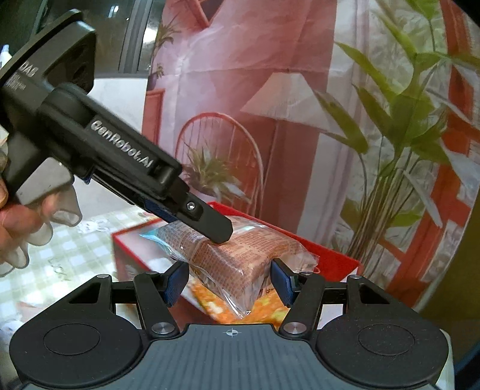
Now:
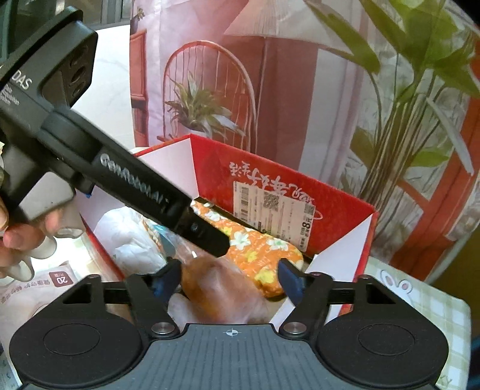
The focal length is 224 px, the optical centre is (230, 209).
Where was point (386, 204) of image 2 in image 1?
[369, 259]
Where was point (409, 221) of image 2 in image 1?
[389, 271]
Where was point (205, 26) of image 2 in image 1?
[222, 99]
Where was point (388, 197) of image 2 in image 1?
[371, 253]
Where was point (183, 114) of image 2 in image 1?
[194, 178]
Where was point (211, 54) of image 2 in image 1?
[226, 127]
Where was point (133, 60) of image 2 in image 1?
[147, 116]
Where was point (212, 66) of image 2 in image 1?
[227, 138]
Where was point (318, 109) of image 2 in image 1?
[315, 184]
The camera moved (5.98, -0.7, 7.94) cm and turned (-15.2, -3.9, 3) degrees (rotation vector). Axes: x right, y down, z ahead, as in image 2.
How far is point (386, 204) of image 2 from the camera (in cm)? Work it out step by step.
In image 1: (369, 259)
Lens distortion: too large to triangulate
Depth by eye ≈ 36.6 cm
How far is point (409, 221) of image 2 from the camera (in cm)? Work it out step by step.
In image 1: (389, 271)
Lens distortion: too large to triangulate
Depth by eye ≈ 33.1 cm
